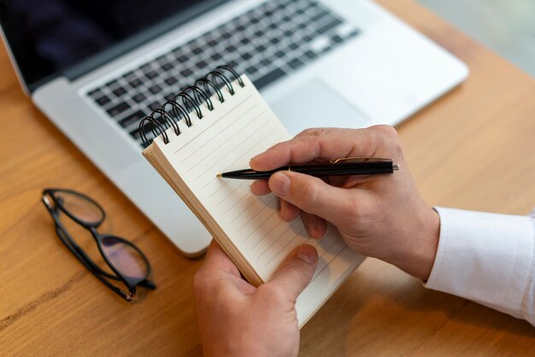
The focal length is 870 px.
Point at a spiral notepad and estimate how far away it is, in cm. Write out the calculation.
Position in the image: (230, 204)
Opposite edges: (179, 94), (320, 304)
Apparent size = sqrt((320 - 179)^2 + (304 - 94)^2) = 253 px
True size: about 16.3 cm
Depth = focal length * true size / apparent size = 870 * 16.3 / 253 = 56.1 cm
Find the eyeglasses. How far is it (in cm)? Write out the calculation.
Position in the image: (106, 243)
Opposite edges: (48, 189), (150, 289)
Apparent size = sqrt((150 - 48)^2 + (289 - 189)^2) = 143 px
True size: about 10.3 cm
Depth = focal length * true size / apparent size = 870 * 10.3 / 143 = 62.7 cm
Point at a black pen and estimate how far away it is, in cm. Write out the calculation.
Position in the image: (323, 169)
Opposite edges: (217, 176), (398, 166)
Apparent size = sqrt((398 - 217)^2 + (176 - 166)^2) = 181 px
True size: about 11.5 cm
Depth = focal length * true size / apparent size = 870 * 11.5 / 181 = 55.3 cm
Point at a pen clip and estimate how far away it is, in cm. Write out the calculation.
Position in the image: (364, 160)
Opposite edges: (330, 160), (398, 165)
Apparent size = sqrt((398 - 330)^2 + (165 - 160)^2) = 68 px
True size: about 4.4 cm
Depth = focal length * true size / apparent size = 870 * 4.4 / 68 = 56.3 cm
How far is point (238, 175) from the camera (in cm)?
55.5
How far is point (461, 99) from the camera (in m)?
0.73
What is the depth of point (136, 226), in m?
0.64
